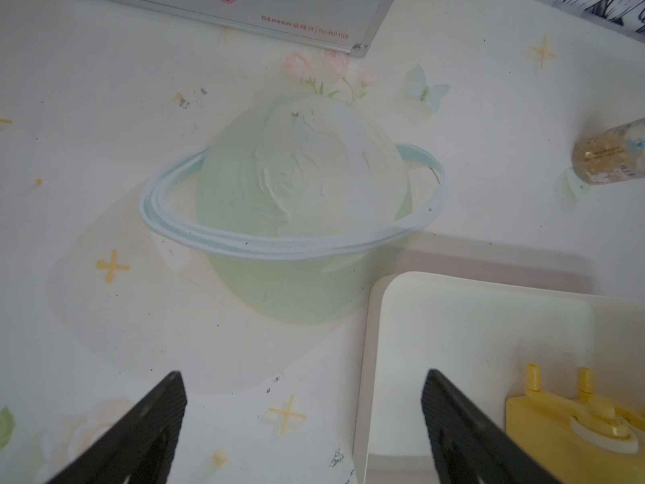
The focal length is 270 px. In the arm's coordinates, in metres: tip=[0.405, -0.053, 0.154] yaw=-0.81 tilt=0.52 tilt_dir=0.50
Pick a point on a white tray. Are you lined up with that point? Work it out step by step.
White tray: at (467, 328)
Going straight down, the gripper lands at: (283, 301)
Offset right in the picture ≈ 0.178 m
Offset up in the picture ≈ -0.030 m
Picture right, in the arm's axes = (cos(yaw), sin(yaw)) = (cos(-0.81), sin(-0.81)) = (0.689, -0.724)
Picture up, in the arm's axes = (-sin(yaw), cos(yaw)) = (0.724, 0.689)
Move = offset right × picture right + offset up × picture up = 0.178 × (0.689, -0.724) + (-0.030) × (0.724, 0.689) = (0.101, -0.150) m
Target = tip + move = (0.405, -0.053) + (0.101, -0.150) = (0.506, -0.203) m
Distance to move = √(0.101² + (-0.150)²) = 0.181 m
Lined up (within 0.02 m)? 0.181 ≥ 0.02, so no
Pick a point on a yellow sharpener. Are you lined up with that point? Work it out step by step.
Yellow sharpener: at (575, 436)
Going straight down, the gripper lands at: (283, 301)
Offset right in the picture ≈ 0.221 m
Offset up in the picture ≈ -0.091 m
Picture right, in the arm's axes = (cos(yaw), sin(yaw)) = (cos(-0.81), sin(-0.81)) = (0.689, -0.724)
Picture up, in the arm's axes = (-sin(yaw), cos(yaw)) = (0.724, 0.689)
Move = offset right × picture right + offset up × picture up = 0.221 × (0.689, -0.724) + (-0.091) × (0.724, 0.689) = (0.086, -0.223) m
Target = tip + move = (0.405, -0.053) + (0.086, -0.223) = (0.491, -0.276) m
Distance to move = √(0.086² + (-0.223)²) = 0.239 m
Lined up (within 0.02 m)? 0.239 ≥ 0.02, so no
